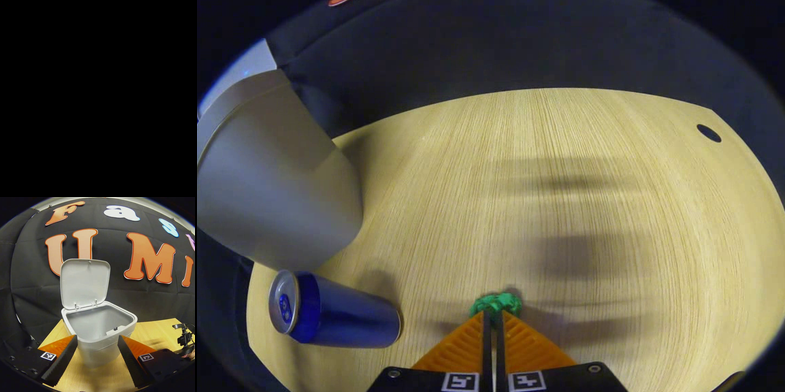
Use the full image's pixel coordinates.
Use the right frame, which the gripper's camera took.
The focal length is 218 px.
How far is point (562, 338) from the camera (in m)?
0.137
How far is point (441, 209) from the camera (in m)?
0.215
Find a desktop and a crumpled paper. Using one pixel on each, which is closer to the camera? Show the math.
Desktop: at (593, 197), depth: about 18.3 cm
Crumpled paper: at (495, 303), depth: about 14.5 cm
Depths: 14.5 < 18.3
Answer: crumpled paper
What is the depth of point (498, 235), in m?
0.189
